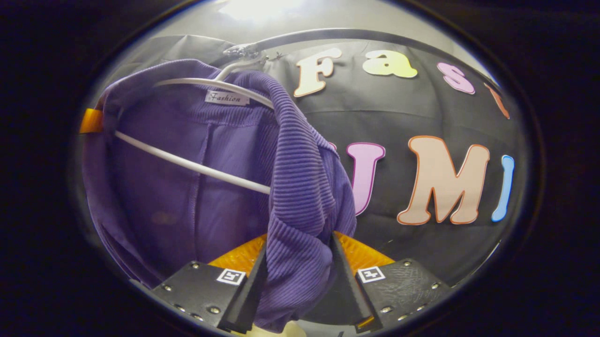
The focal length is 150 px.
What's the camera's distance to the sweater at [300, 187], in cm? Round it. Number only.
10

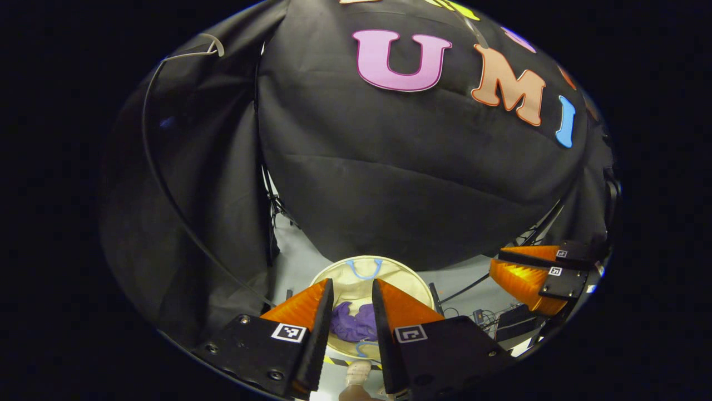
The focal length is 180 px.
What's the camera's distance to the spot at pixel [224, 155], in cm? Round it. Number only.
45

